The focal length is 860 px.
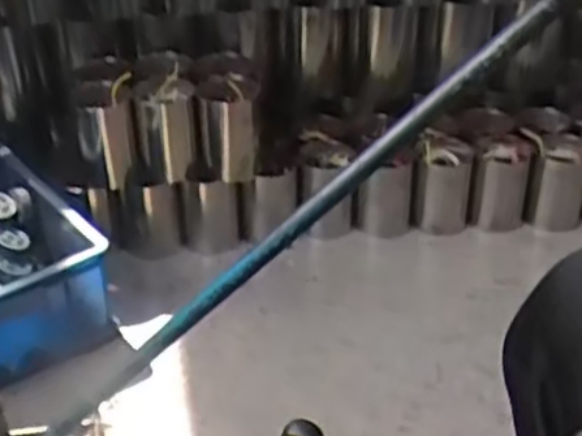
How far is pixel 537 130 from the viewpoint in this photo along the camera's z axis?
135.0 cm

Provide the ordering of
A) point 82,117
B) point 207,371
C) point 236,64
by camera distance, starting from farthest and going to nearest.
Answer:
point 236,64 → point 82,117 → point 207,371

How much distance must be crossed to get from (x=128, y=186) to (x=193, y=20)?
0.281m

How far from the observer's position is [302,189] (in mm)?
1288

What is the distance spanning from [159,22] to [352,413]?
66.2cm

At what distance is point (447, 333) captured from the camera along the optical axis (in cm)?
113.4

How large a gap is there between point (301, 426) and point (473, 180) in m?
0.793

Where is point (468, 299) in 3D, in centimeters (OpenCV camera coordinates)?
(24.1, 11.2, 117.9)

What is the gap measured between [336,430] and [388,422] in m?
0.064

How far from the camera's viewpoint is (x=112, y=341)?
114.7cm

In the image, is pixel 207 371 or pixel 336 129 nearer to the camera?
pixel 207 371

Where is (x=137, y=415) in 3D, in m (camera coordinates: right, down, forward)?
(-0.189, 0.243, 1.061)

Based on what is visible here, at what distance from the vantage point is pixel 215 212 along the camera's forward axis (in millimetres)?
1272

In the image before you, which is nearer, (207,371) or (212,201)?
(207,371)

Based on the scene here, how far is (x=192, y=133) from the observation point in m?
1.211

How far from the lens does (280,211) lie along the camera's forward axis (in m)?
1.288

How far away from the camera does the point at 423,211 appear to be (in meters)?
1.365

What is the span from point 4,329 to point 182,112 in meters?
0.372

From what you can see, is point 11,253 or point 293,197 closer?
point 11,253

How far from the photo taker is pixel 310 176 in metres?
1.273

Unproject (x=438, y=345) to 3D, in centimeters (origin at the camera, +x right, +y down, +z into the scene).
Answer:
(19.1, 16.5, 112.3)

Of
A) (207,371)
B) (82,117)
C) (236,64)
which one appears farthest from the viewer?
(236,64)

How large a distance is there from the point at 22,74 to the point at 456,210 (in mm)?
706
